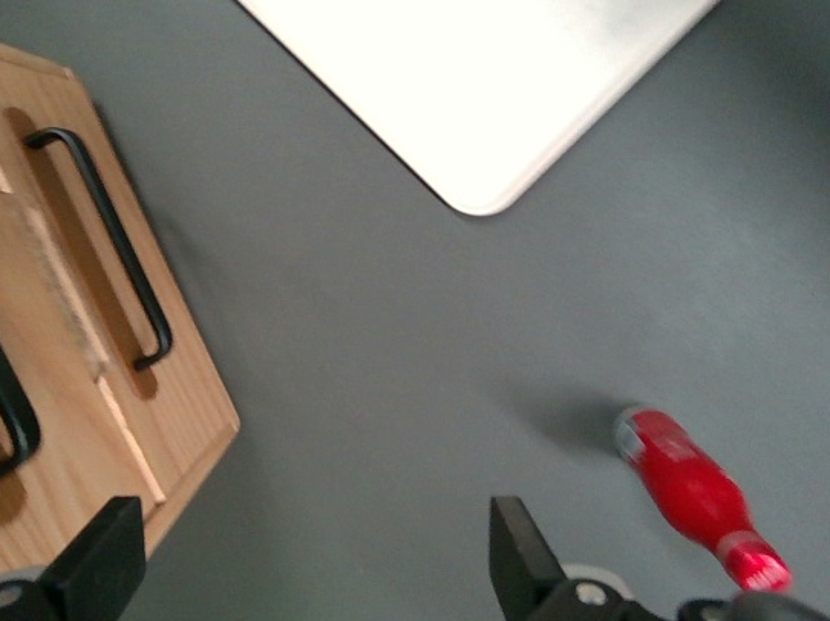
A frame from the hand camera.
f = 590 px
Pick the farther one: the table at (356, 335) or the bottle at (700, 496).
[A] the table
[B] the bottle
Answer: A
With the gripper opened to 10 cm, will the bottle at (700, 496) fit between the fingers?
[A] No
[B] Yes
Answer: B
